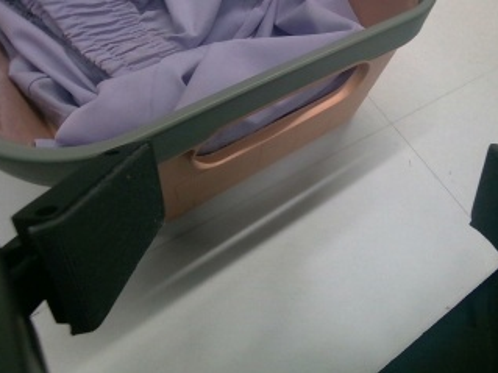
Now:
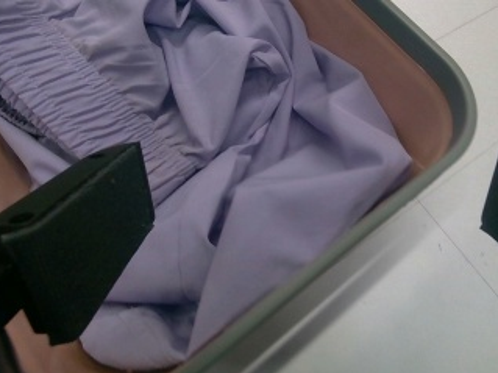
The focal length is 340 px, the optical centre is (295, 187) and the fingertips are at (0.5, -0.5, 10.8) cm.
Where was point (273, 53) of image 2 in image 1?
out of view
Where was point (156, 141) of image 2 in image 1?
[142, 30]
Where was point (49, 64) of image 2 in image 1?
out of view
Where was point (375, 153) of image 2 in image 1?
[346, 24]
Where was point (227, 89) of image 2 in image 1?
out of view
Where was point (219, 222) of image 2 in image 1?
[193, 70]
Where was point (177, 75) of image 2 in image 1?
out of view
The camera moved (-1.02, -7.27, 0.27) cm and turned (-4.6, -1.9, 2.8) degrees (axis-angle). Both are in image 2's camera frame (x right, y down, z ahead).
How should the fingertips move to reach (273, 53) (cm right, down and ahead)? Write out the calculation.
In image 1: out of view, so can't triangulate
Depth by eye ≈ 19.0 cm
Right of the camera = (x − centre x) × depth ÷ focal length = (273 − 295) × 19.0 ÷ 340 = -1.2 cm
Down from the camera = (y − centre y) × depth ÷ focal length = (53 − 187) × 19.0 ÷ 340 = -7.5 cm
From the fingertips = (right, down, depth) − fingertips = (-1.2, -7.5, 19.0) − (0.5, -0.5, 10.8) = (-1.7, -7.0, 8.2) cm
Between the fingers? no
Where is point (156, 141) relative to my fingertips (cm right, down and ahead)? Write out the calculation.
In image 1: (142, 30)
Lens distortion: small
With the camera's turn undone = (142, 30) rotated by (4.6, 1.9, -2.8) degrees = (141, 6)
Disparity in y = 6 − 141 = -135 px
Pixels from centre = 6 − 187 = -181 px
Depth = (focal length × move down − pixels from centre × move ahead) ÷ disparity = (340 × (-7.27) − (-181) × 0.27) ÷ (-135) = (-2471.8 − (-48.87)) ÷ (-135) = -2422.93 ÷ (-135) = 17.9 cm
Right of the camera = (x − centre x) × depth ÷ focal length = (156 − 295) × 17.9 ÷ 340 = -7.3 cm
Down from the camera = (y − centre y) × depth ÷ focal length = (141 − 187) × 17.9 ÷ 340 = -2.4 cm
From the fingertips = (right, down, depth) − fingertips = (-7.3, -2.4, 17.9) − (0.5, -0.5, 10.8) = (-7.8, -1.9, 7.1) cm
Between the fingers? no
